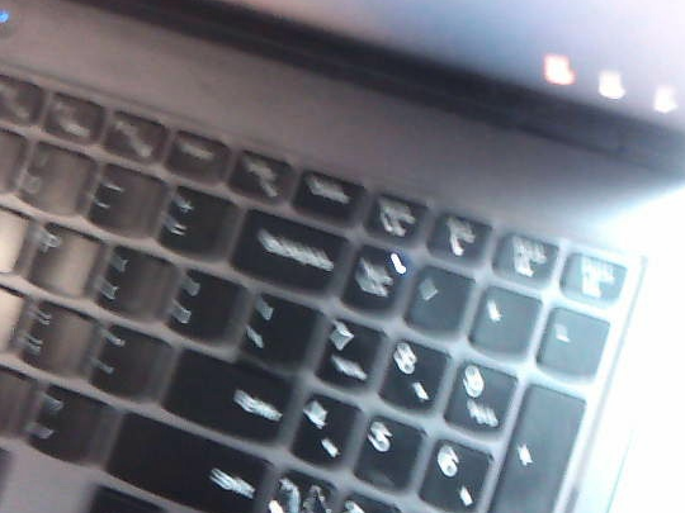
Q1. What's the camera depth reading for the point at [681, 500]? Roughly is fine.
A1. approximately 5 in

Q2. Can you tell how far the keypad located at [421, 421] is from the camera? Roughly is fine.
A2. approximately 5 in

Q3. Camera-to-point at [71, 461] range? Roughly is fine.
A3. approximately 5 in

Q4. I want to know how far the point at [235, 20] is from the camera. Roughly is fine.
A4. approximately 5 in

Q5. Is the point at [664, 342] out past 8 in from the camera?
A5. nope

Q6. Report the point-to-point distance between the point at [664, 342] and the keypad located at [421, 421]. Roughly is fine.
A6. approximately 2 in

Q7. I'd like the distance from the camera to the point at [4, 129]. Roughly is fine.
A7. approximately 6 in

